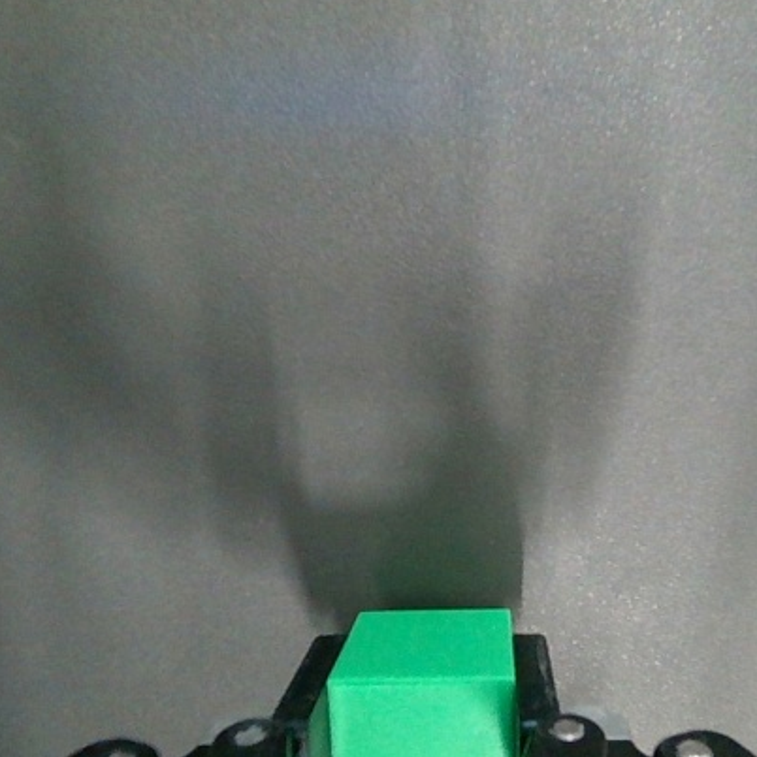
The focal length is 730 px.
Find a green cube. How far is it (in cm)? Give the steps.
Position in the image: (424, 756)
Opposite edges: (328, 730), (518, 730)
Span in the image = 518 - 328 = 190 px
Real span ≈ 3.4 cm
Depth = focal length · real span / span in the image = 730 · 3.4 / 190 = 13.1 cm
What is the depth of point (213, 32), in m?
0.138
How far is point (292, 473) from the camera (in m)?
0.165
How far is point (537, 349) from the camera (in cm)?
15.8
